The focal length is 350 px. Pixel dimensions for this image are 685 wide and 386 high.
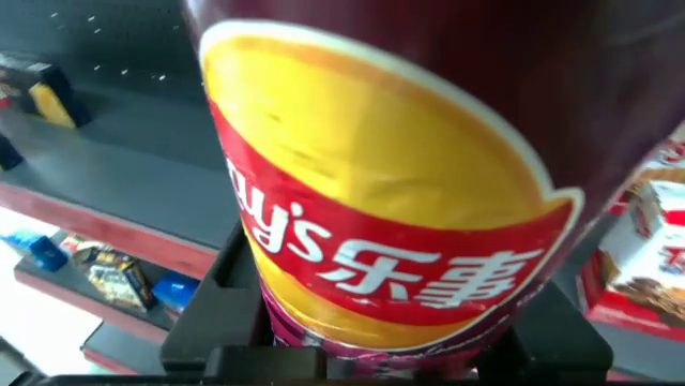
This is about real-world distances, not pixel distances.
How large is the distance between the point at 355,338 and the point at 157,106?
742 mm

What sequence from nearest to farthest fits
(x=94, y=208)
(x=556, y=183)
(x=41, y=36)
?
(x=556, y=183) → (x=94, y=208) → (x=41, y=36)

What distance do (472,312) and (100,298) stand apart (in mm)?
986

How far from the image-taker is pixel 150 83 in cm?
70.5

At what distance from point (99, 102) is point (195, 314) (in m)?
0.804

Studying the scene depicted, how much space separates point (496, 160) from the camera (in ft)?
0.139

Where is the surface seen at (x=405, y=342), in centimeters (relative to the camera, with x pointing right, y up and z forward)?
(1.2, -2.9, 6.8)

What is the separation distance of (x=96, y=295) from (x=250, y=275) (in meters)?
0.946

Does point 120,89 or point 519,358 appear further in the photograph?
point 120,89

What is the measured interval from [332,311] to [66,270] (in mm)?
1070

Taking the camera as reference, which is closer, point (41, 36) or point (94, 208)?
point (94, 208)

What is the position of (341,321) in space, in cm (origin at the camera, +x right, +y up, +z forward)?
(0.0, -2.4, 6.6)

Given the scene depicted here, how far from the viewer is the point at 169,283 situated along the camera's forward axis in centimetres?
71.6

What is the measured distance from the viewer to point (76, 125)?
0.636m

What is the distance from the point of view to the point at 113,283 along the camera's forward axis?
756 millimetres

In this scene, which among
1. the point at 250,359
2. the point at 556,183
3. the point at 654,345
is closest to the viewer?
the point at 556,183

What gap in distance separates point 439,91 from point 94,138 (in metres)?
0.743

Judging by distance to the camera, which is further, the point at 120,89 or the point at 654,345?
the point at 120,89

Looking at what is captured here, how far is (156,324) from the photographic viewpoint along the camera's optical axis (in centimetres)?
78.3

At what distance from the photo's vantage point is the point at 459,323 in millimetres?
64

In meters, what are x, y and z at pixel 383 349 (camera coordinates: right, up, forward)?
(0.009, -0.031, 0.070)

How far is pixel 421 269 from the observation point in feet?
0.177

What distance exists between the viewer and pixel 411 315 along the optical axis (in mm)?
62
